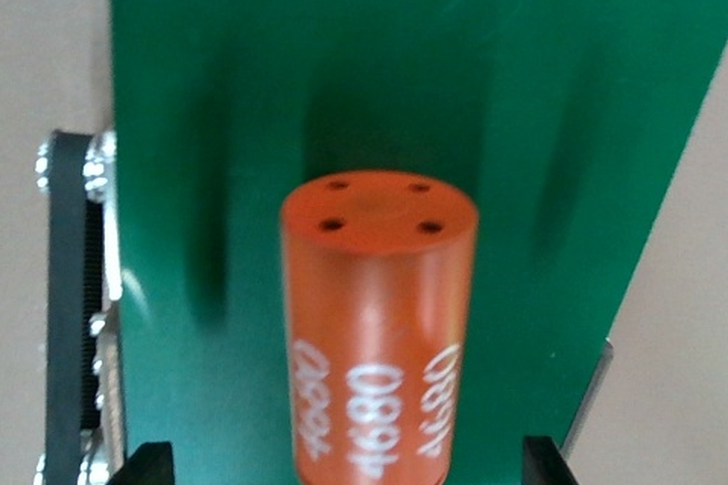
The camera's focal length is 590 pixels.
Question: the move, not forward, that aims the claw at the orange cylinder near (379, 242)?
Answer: 0.8 centimeters to the right, then 6.4 centimeters up

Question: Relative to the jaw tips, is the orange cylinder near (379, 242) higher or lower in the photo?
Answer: higher

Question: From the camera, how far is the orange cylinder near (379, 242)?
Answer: approx. 11.7 centimeters

